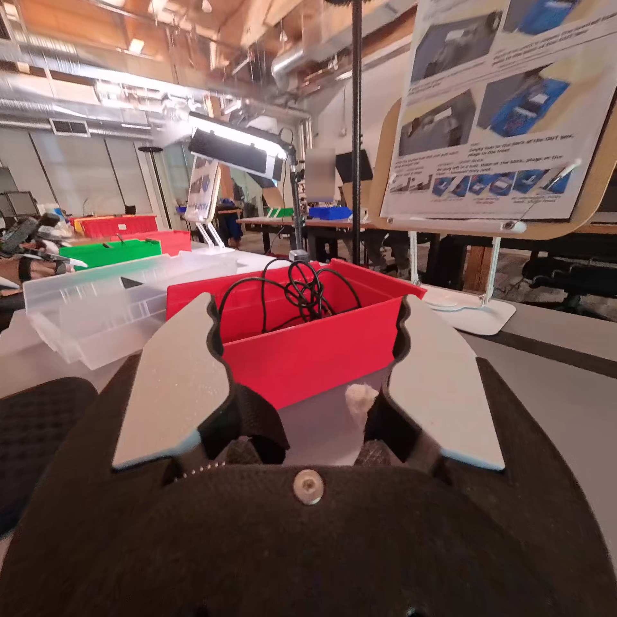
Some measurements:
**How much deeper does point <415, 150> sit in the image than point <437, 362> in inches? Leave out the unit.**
15.0

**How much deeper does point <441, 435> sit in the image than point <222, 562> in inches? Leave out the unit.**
0.9

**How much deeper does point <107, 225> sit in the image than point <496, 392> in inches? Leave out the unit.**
63.0

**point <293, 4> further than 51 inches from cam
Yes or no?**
Yes.

